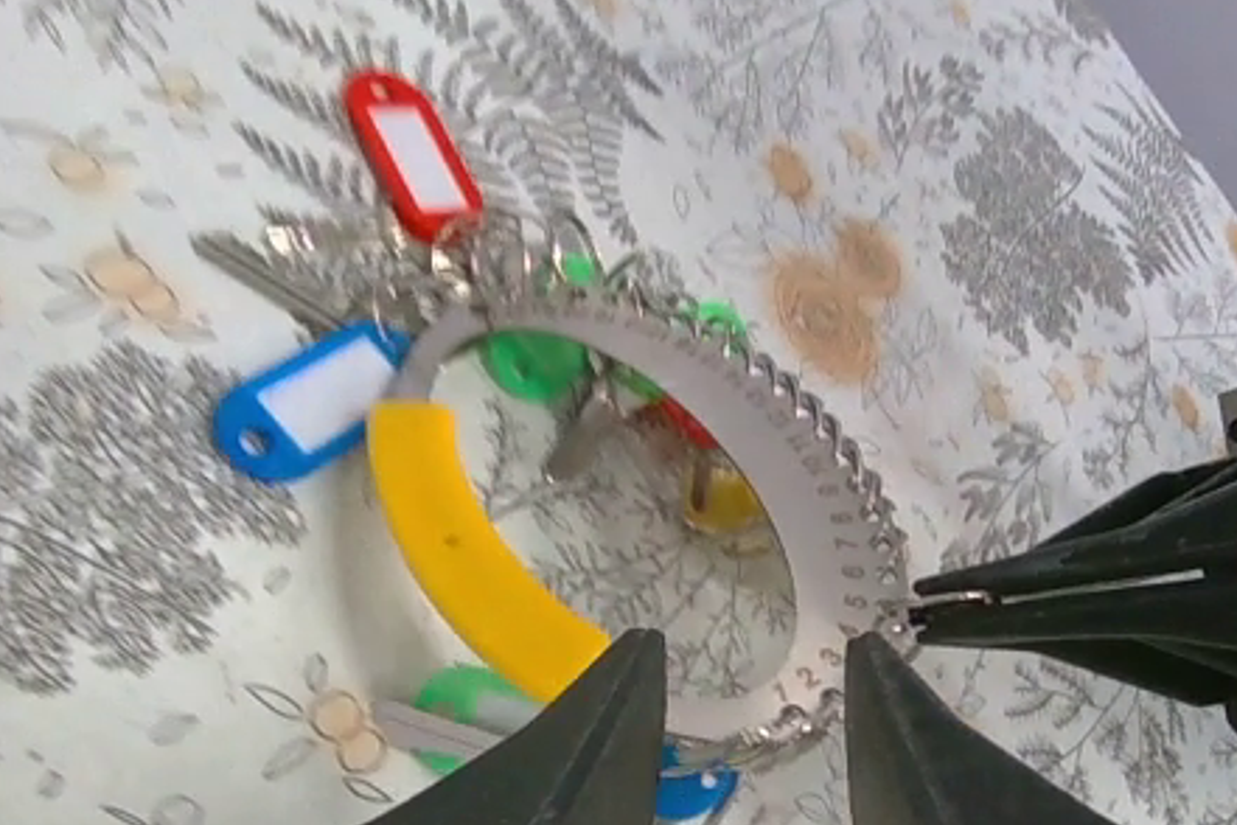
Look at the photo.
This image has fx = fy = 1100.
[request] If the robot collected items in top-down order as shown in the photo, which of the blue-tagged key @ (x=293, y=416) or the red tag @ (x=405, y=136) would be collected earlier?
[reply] the red tag
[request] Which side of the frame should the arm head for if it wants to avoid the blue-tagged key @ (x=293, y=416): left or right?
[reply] right
